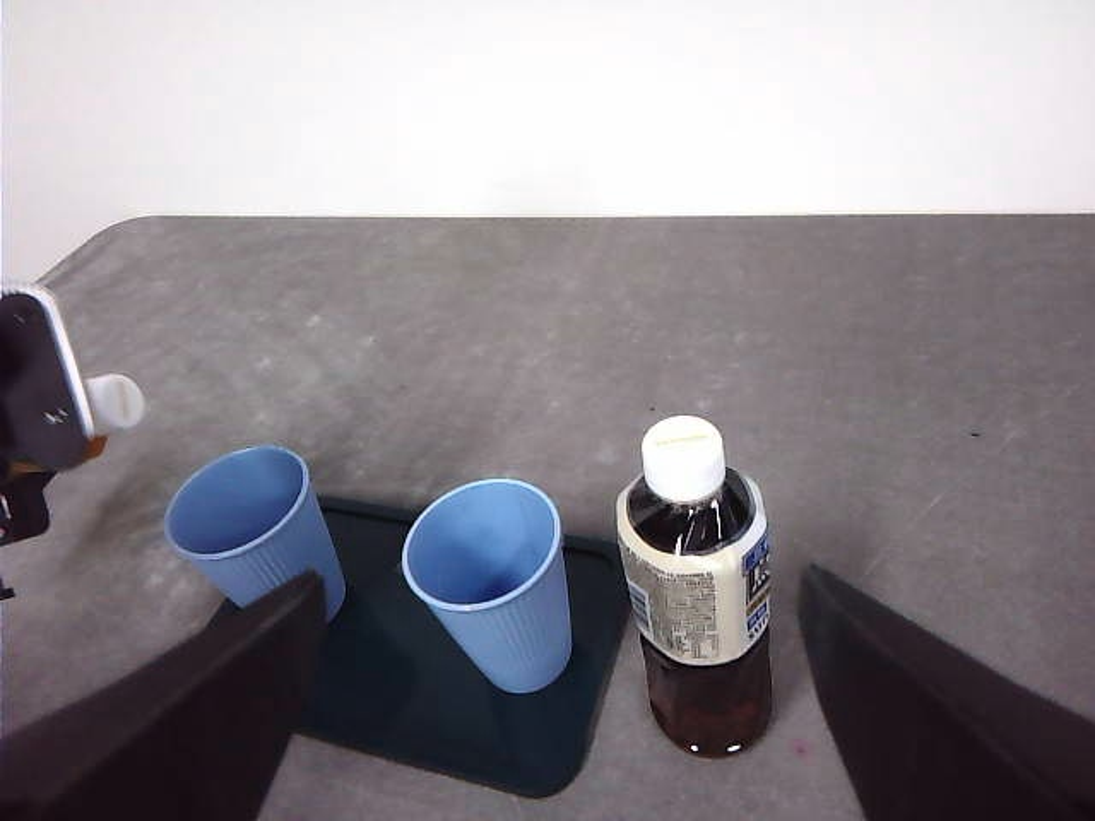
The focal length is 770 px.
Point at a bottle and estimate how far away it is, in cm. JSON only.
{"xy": [690, 517], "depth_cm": 29.4}
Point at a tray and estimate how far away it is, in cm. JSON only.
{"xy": [397, 693], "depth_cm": 45.6}
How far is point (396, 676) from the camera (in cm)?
46.4
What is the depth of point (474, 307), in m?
0.731
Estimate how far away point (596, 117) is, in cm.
74.7
